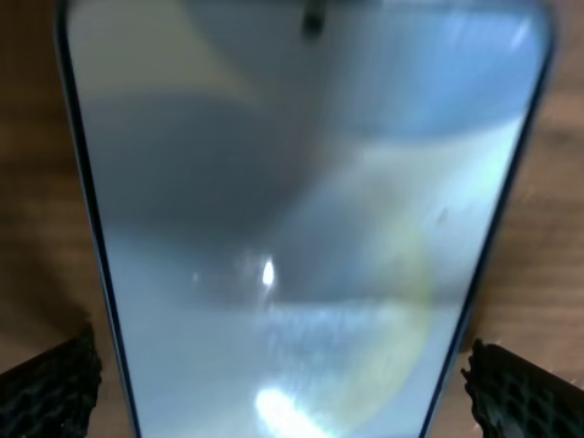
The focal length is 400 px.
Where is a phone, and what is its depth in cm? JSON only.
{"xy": [301, 128], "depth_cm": 7.5}
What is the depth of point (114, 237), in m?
0.09
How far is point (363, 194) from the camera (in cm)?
8.1
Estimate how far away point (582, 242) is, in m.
0.09
